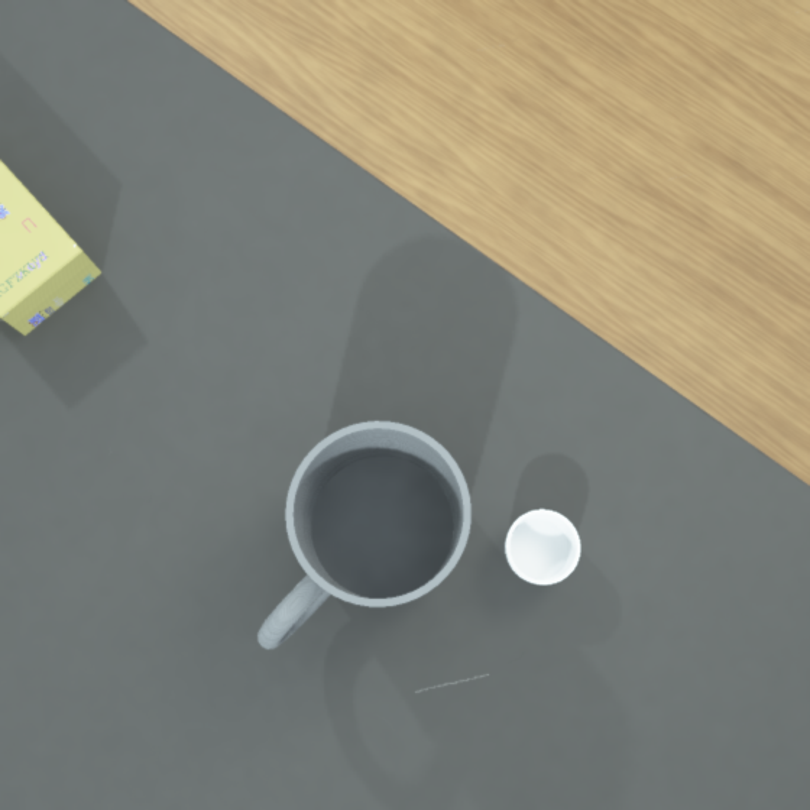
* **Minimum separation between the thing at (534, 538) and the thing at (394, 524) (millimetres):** 21
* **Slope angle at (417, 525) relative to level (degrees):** 0
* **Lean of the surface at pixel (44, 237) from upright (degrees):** 90
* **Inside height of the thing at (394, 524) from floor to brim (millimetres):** 65
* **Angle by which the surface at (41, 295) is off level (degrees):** 89
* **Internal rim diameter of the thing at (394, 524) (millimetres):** 69
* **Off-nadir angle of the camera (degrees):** 13
